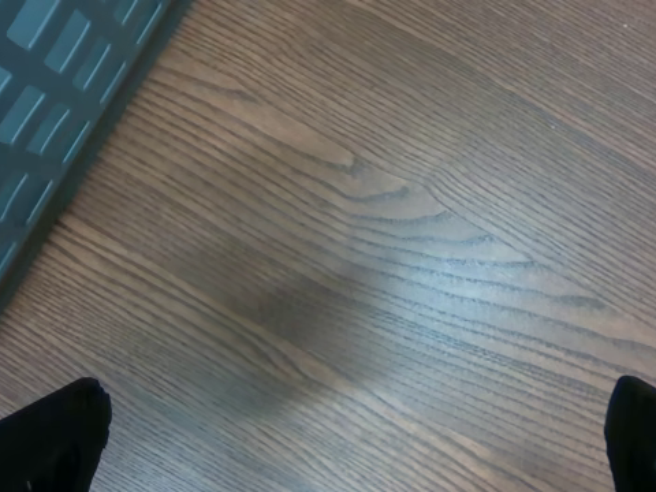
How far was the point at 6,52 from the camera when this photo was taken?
0.544 ft

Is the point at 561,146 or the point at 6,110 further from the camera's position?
the point at 561,146

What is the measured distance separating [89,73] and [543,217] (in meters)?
0.274

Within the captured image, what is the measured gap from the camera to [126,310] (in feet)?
0.931

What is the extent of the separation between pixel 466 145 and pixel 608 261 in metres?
0.122

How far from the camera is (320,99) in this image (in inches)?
11.46

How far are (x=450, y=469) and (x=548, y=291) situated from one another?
0.131 m

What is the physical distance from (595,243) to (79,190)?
33.6 cm

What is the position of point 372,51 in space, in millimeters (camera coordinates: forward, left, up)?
(293, -30, 129)

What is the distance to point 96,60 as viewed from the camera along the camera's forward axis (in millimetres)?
218

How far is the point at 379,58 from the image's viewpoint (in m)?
0.293

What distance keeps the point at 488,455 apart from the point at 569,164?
19.8 centimetres

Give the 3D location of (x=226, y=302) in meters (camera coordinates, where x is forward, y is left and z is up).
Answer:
(0.284, 0.064, -0.036)

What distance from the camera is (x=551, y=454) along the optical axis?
0.278m

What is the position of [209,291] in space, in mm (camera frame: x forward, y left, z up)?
(285, 74, -29)

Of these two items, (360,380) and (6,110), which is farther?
(360,380)

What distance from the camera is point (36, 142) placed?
209 millimetres

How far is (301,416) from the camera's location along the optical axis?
28.0cm

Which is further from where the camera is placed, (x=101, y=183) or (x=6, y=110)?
(x=101, y=183)

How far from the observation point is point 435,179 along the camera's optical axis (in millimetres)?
288

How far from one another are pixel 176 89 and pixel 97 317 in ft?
0.505
